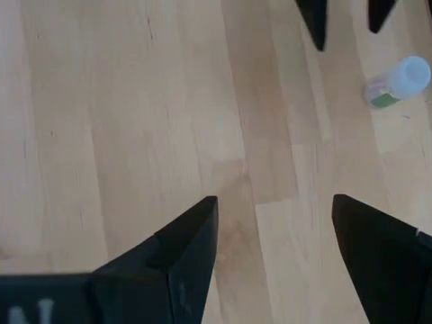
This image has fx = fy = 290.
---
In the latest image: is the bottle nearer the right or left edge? Right
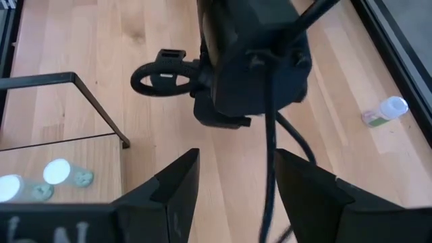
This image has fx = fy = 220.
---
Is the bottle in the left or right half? Right
